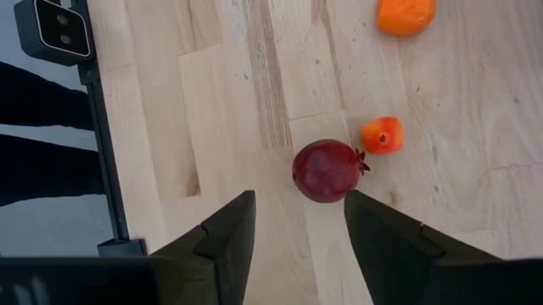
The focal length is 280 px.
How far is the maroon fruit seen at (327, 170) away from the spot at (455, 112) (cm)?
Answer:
10.8 cm.
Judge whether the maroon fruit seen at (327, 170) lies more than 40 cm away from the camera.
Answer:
No.
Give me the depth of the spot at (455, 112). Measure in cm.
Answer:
20.2 cm.
